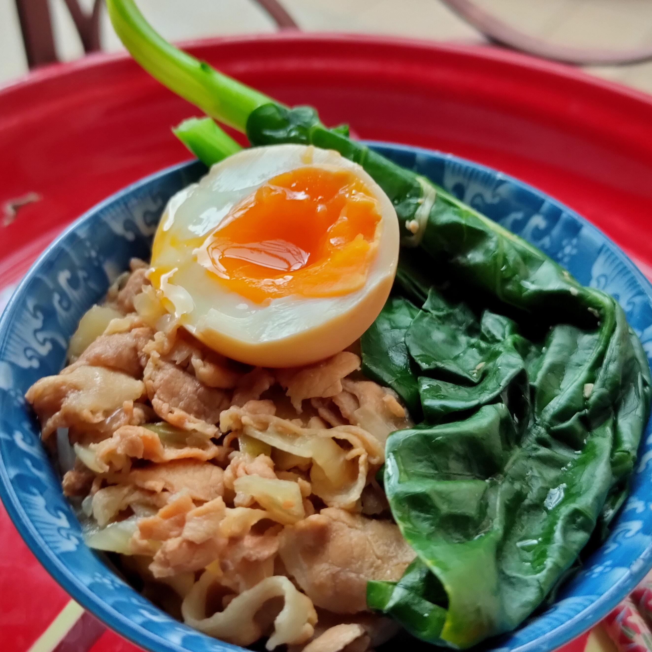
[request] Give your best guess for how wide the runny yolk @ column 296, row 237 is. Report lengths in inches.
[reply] 1.0in
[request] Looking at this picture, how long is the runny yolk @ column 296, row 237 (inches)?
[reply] 1.5in
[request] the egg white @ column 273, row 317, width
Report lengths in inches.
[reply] 1.8in
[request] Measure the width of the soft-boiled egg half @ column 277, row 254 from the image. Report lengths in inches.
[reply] 1.7in
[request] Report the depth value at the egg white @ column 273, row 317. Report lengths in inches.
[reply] 7.1in
